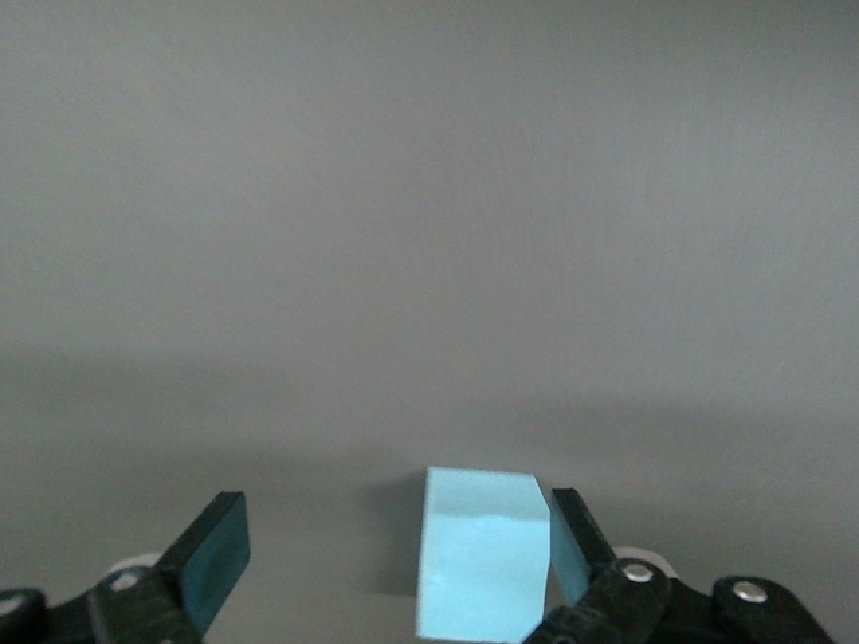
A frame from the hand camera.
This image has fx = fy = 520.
Q1. in gripper frame, up/down to the blue block?
A1. The blue block is 4.0 cm down.

Q2. how far in front of the tool tip is the blue block, along the approach
A2. 6.6 cm ahead.

Q3. Is the blue block on the left or right of the gripper as seen in the photo?
A3. Right, as far as I can tell.

